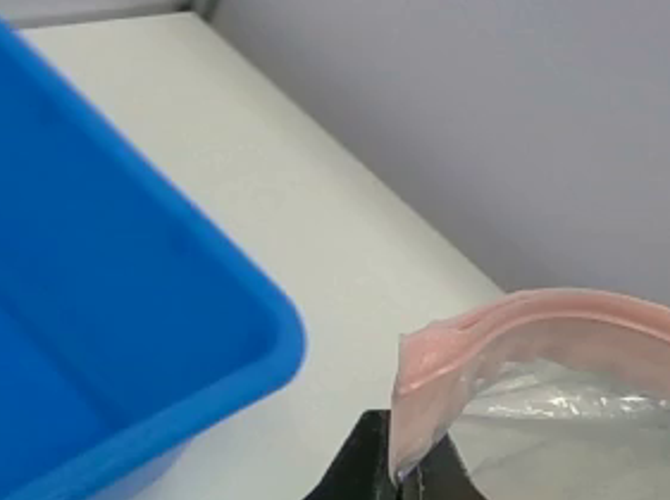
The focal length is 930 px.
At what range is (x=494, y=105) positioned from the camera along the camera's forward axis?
812 mm

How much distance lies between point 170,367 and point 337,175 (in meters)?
0.361

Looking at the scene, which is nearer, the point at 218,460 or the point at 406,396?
the point at 406,396

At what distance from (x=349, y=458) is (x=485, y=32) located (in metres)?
0.726

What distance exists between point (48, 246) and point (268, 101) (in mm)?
375

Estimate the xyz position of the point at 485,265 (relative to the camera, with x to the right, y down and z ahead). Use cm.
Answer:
(13.9, 1.5, 85.8)

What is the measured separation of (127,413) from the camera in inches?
20.83

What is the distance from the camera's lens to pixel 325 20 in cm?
89.5

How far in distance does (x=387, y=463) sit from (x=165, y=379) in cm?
41.3

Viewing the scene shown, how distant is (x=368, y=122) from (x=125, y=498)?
19.67 inches

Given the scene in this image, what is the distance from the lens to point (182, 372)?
50.6cm

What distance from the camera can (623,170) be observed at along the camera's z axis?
75.8 centimetres

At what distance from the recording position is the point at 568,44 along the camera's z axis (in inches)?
29.94

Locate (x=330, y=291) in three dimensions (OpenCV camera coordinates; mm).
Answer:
(-3, 32, 708)

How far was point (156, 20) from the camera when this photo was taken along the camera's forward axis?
894 millimetres

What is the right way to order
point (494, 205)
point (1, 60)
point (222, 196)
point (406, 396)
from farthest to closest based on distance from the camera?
point (494, 205), point (222, 196), point (1, 60), point (406, 396)

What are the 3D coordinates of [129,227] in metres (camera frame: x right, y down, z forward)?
(-0.110, -0.011, 0.513)

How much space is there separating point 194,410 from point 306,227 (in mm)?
366

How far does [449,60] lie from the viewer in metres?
0.828

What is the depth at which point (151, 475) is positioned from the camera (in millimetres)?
487

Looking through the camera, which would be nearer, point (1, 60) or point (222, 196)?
point (1, 60)

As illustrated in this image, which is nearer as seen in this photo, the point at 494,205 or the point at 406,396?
the point at 406,396

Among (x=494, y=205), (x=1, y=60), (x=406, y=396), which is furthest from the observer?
(x=494, y=205)
